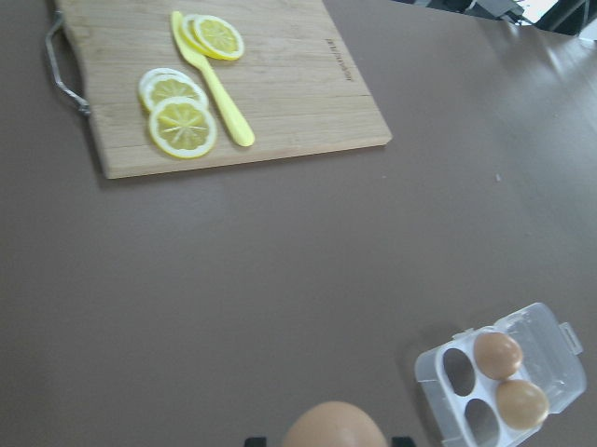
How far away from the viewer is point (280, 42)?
51.3cm

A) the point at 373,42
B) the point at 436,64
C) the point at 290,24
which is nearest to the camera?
the point at 290,24

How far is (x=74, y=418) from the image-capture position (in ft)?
0.90

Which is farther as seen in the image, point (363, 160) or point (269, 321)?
point (363, 160)

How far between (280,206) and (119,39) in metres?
0.22

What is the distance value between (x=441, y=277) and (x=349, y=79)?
266mm

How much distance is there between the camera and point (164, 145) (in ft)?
1.21

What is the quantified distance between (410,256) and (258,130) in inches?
8.30

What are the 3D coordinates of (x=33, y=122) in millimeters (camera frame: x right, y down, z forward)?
(-215, -84, 351)

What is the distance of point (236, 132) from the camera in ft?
1.35

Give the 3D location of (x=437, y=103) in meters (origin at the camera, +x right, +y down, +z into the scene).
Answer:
(0.205, -0.181, 0.641)

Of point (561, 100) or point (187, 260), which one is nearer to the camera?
point (187, 260)

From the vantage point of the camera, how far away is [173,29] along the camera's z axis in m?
0.44

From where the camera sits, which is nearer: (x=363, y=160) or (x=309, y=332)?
(x=309, y=332)

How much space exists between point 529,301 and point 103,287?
476mm

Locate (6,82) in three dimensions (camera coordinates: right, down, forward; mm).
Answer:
(-241, -119, 356)

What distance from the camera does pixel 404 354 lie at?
41.1cm

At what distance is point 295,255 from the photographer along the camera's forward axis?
40.7 centimetres

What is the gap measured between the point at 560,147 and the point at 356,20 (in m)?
0.42

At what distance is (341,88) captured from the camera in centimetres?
52.6

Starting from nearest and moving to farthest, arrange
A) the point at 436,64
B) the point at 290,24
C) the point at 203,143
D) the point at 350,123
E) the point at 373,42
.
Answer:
the point at 203,143, the point at 350,123, the point at 290,24, the point at 373,42, the point at 436,64

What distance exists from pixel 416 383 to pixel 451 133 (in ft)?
1.21

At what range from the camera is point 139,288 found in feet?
1.08
